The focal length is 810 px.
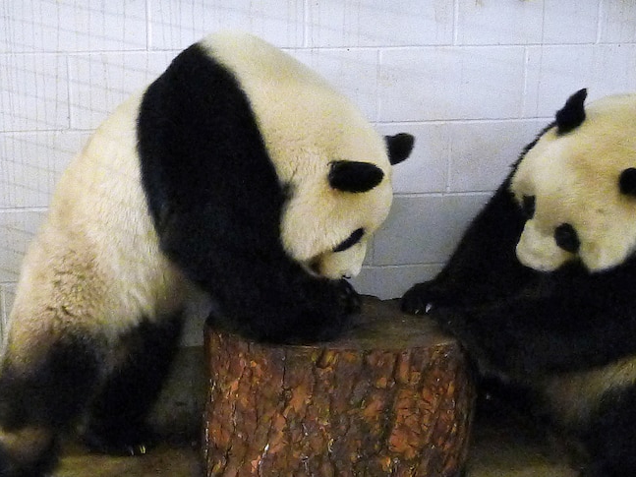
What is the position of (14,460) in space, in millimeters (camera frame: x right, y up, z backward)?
(-1061, -777, -2885)

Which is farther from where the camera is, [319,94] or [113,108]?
[113,108]

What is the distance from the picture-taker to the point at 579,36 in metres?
3.47

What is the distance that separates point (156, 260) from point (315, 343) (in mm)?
672

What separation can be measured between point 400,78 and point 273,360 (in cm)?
140

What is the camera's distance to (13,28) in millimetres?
3242

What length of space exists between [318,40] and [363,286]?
43.5 inches

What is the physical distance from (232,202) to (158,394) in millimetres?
1262

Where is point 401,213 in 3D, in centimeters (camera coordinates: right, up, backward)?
(37, 11, -359)

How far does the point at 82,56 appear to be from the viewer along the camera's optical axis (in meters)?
3.29

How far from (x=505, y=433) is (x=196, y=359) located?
1.43m

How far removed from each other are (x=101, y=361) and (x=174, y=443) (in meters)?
0.73

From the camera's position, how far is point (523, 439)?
11.6ft

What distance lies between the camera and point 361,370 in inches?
105

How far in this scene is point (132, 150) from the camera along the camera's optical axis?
9.21 feet

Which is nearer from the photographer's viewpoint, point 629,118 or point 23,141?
point 629,118

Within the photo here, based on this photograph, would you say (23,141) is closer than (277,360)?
No

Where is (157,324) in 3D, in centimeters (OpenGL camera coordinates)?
(-62, -33, -315)

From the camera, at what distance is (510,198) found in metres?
3.15

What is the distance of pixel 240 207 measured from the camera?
2.56 m

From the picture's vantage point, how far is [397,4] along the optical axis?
3.35 meters
